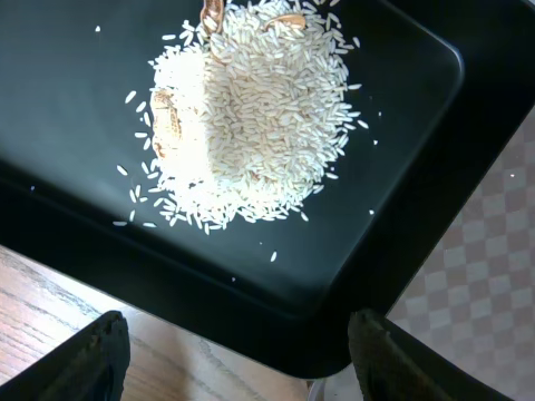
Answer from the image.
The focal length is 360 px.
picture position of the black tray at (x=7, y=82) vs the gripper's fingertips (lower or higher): higher
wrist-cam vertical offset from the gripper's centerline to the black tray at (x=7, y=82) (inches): up 2
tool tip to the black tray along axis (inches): 4
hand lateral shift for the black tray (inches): left 4
